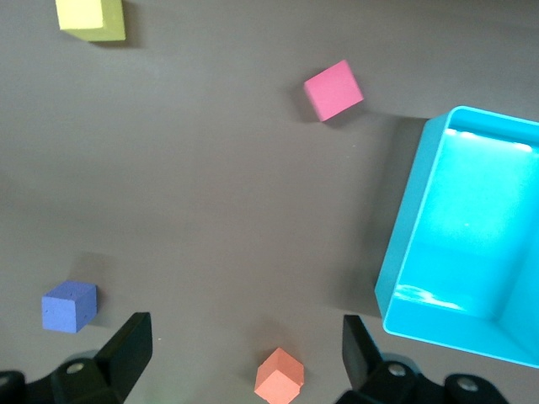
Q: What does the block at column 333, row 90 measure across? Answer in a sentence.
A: A gripper closing on the block at column 333, row 90 needs an opening of about 2.5 inches.
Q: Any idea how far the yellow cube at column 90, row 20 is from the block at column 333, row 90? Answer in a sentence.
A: distance from the yellow cube at column 90, row 20 to the block at column 333, row 90 is roughly 13.6 inches
